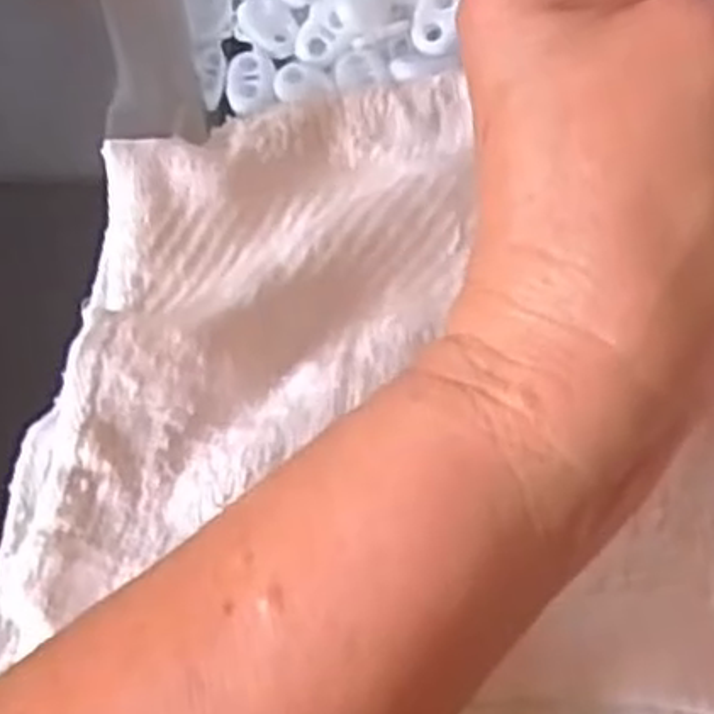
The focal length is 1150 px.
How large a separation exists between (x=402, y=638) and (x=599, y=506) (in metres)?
0.042

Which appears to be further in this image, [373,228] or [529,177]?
[373,228]

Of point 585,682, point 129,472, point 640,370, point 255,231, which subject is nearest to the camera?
point 640,370

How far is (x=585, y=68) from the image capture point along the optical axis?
19.6 centimetres

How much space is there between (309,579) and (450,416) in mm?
36

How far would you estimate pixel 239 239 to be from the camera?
31.3 cm

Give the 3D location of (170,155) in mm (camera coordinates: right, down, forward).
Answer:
(-49, -53, 304)

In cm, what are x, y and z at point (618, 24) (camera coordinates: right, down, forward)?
(4.6, -5.8, 19.6)

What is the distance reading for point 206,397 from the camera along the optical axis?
285 mm

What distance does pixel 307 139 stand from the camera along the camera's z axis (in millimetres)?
315

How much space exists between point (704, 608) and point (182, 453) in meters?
0.128

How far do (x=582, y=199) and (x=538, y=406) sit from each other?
0.036 m

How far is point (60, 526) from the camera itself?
27.9 centimetres

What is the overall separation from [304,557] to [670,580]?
102 millimetres

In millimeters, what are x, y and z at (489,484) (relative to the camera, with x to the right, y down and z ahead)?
(23, 22, 196)

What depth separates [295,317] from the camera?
29.0 centimetres

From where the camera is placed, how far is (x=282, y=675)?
0.645 ft

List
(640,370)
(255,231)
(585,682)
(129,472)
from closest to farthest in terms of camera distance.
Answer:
1. (640,370)
2. (585,682)
3. (129,472)
4. (255,231)

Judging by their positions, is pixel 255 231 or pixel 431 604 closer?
pixel 431 604

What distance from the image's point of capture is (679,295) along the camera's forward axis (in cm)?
19.0

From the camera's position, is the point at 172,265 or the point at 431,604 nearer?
the point at 431,604

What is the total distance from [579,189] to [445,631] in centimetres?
8.0

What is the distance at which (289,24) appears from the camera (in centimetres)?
35.1
